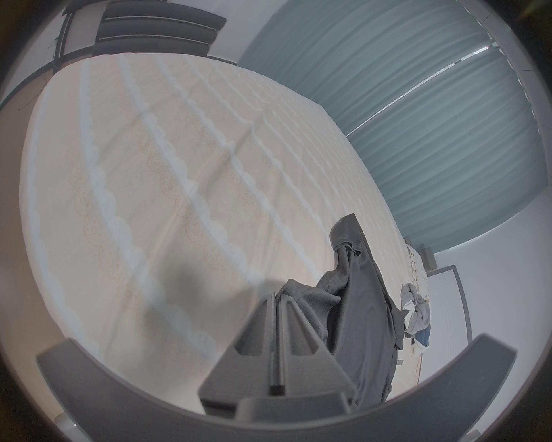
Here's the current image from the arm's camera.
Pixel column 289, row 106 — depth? Approximately 44 centimeters.
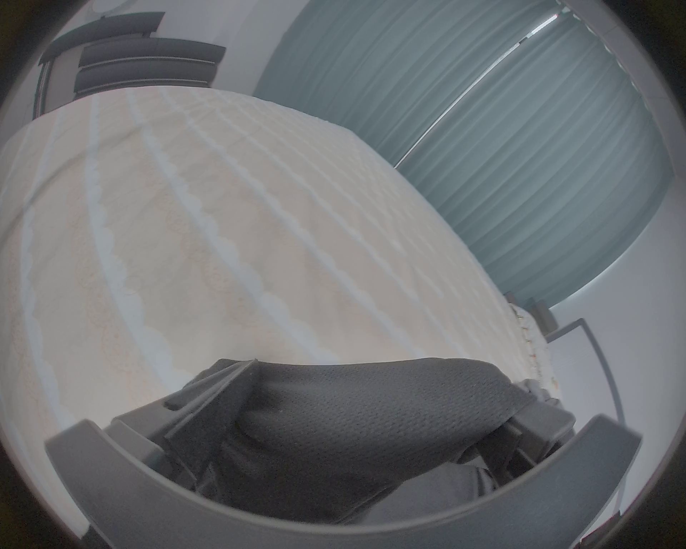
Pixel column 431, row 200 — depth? Approximately 116 centimeters.
